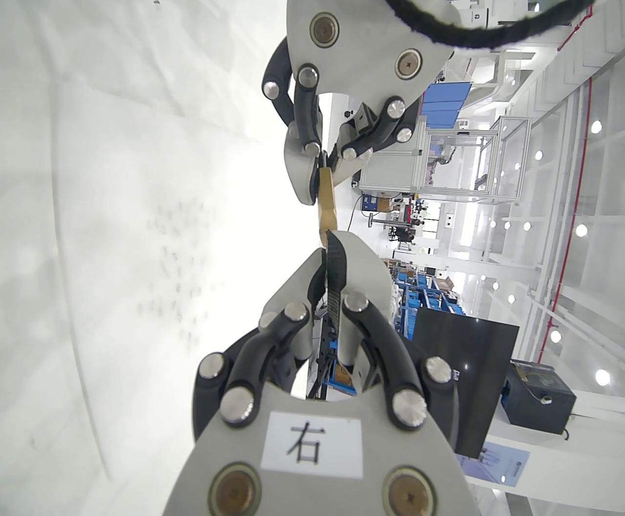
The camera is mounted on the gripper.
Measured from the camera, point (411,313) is 376 centimeters away.
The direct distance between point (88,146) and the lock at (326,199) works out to 15 centimeters.
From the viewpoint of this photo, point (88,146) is 13 centimeters away.
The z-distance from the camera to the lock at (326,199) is 14 centimeters.
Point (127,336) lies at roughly 17 centimeters from the camera.
